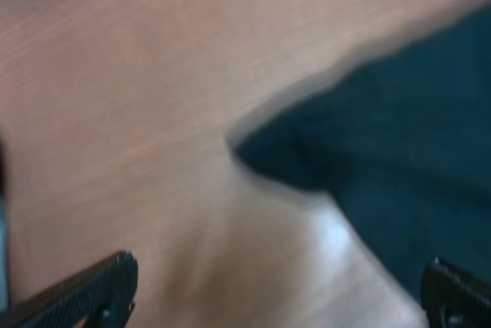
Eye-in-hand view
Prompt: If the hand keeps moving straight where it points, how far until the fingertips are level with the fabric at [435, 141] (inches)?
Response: ~4.6 inches

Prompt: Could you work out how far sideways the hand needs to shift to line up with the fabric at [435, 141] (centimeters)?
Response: 10.4 centimeters right

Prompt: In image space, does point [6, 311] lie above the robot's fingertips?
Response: no

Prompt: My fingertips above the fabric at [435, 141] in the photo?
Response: no

